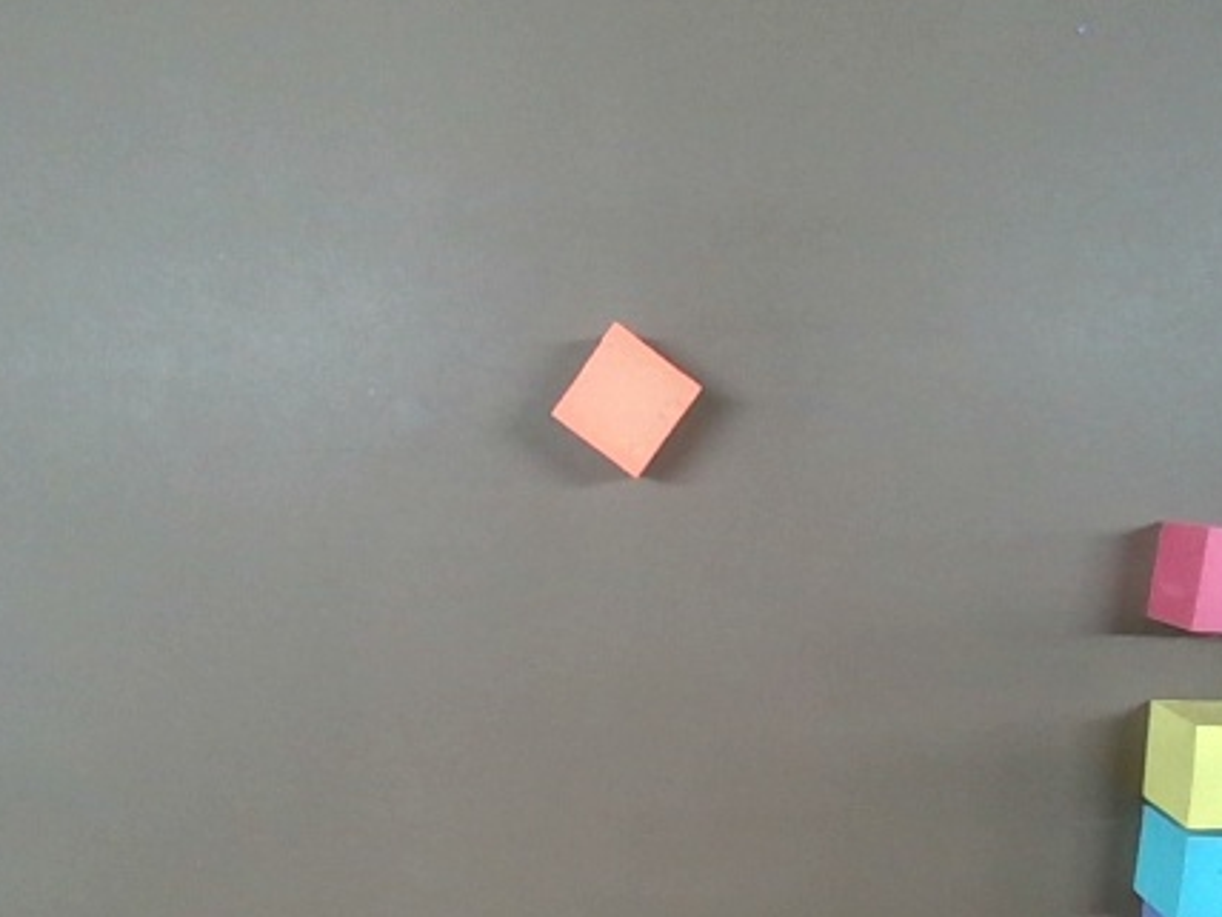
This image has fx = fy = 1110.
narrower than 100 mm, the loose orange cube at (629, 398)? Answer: yes
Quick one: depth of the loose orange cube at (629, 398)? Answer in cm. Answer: about 61.0 cm
